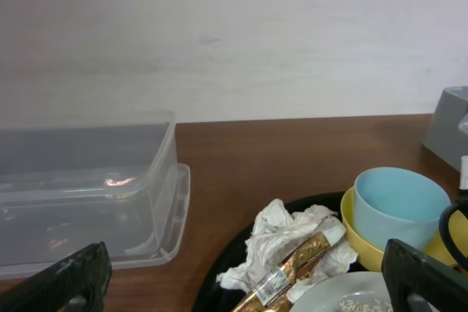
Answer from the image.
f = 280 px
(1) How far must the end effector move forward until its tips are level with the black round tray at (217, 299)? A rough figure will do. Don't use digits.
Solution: ten centimetres
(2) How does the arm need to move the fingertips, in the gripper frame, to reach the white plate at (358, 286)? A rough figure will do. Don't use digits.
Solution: ten centimetres to the right, fourteen centimetres down and ten centimetres forward
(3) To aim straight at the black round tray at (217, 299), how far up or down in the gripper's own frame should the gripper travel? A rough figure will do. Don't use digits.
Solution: sixteen centimetres down
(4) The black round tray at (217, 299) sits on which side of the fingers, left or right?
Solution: left
